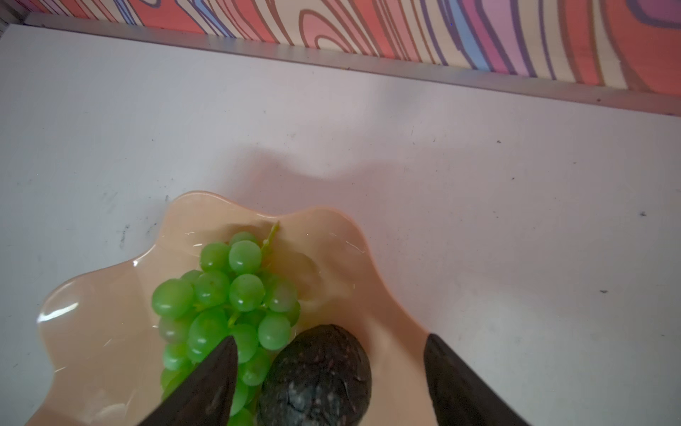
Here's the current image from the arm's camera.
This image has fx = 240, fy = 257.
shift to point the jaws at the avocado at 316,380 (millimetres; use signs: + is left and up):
[4, -36]
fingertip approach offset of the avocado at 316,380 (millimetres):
9
